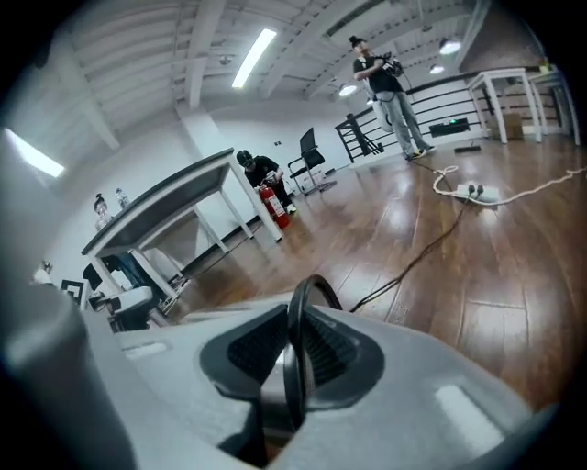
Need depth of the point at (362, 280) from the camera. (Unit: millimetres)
386
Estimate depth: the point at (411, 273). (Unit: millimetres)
311
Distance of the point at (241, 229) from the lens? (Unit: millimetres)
2670
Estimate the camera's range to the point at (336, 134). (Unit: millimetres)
4301
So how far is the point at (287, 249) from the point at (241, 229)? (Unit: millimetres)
2106
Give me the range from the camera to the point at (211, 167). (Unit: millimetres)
759
